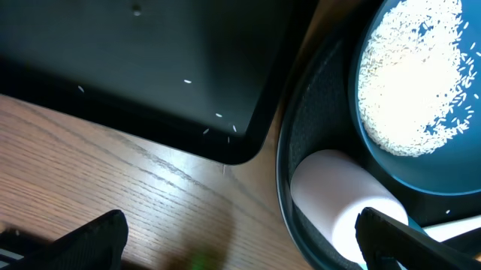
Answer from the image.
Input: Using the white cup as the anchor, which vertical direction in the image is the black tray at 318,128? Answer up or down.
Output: up
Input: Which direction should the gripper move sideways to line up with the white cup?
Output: right
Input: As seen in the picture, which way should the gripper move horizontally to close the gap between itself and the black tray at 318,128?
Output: right
